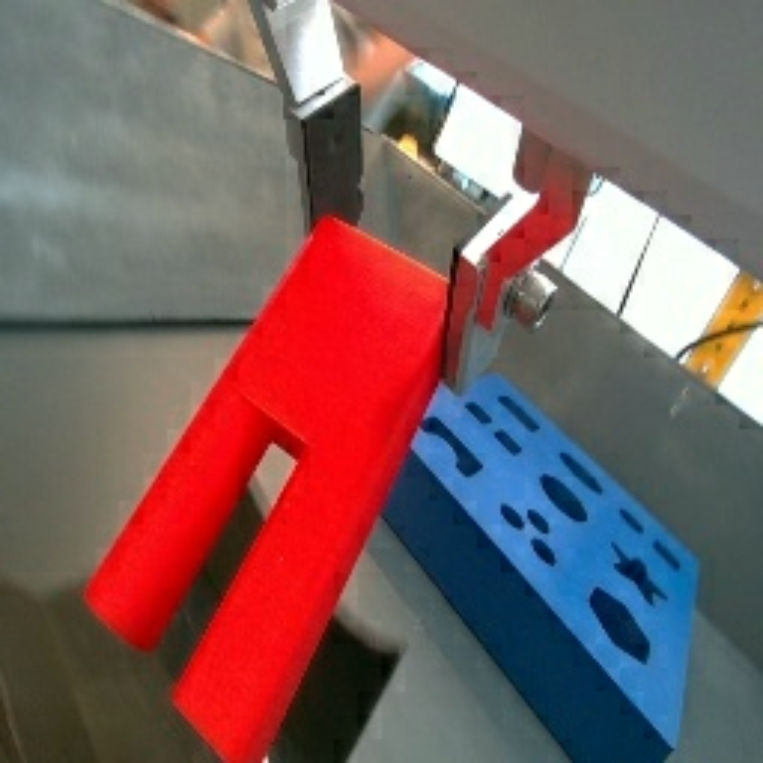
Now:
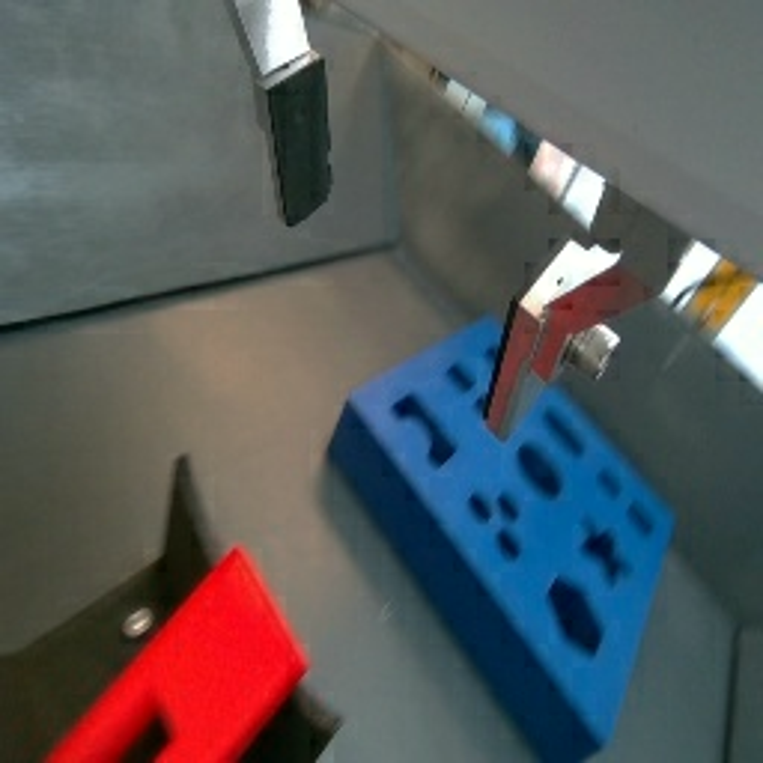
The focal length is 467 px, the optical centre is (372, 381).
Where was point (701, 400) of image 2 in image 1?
[709, 447]
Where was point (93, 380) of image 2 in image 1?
[121, 379]
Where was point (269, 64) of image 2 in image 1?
moved
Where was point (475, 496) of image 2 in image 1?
[505, 506]
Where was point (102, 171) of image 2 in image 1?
[142, 200]
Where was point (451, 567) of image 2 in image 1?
[488, 571]
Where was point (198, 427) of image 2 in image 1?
hidden
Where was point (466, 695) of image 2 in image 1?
[511, 714]
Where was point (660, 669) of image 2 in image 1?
[707, 717]
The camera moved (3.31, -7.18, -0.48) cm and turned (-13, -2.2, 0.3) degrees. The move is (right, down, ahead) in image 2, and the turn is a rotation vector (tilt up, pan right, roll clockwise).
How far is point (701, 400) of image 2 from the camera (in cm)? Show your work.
Match in image 1: (709, 447)
Lens distortion: small, but non-square pixels can throw off triangulation
Depth by eye ≈ 46.3 cm
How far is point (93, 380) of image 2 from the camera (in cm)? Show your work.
Match in image 1: (121, 379)
Lens distortion: small
With the camera's turn undone = (121, 379) rotated by (13, 2.2, -0.3) degrees = (137, 273)
Parallax in y = 273 − 380 = -107 px
Pixels from centre = 273 − 381 = -108 px
Depth = (focal length × move down − pixels from centre × move ahead) / parallax = (467 × (-7.18) − (-108) × (-0.48)) / (-107) = (-3353.06 − 51.84) / (-107) = -3404.9 / (-107) = 31.8 cm
